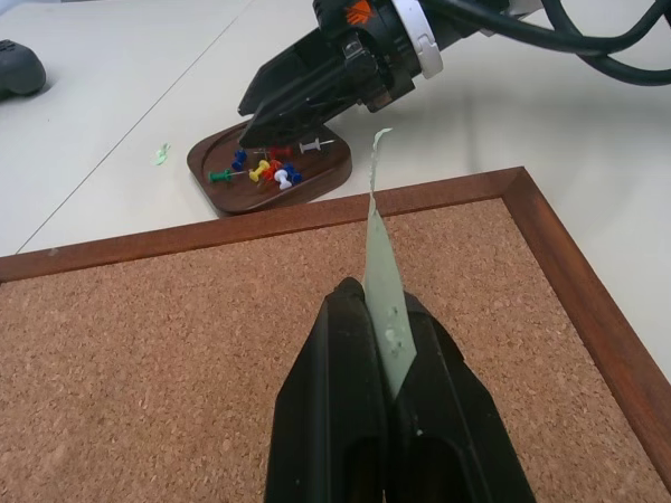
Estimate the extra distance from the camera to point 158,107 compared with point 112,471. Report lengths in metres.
0.223
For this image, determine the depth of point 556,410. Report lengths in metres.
0.145
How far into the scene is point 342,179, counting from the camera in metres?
0.257
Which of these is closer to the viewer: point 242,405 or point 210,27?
point 242,405
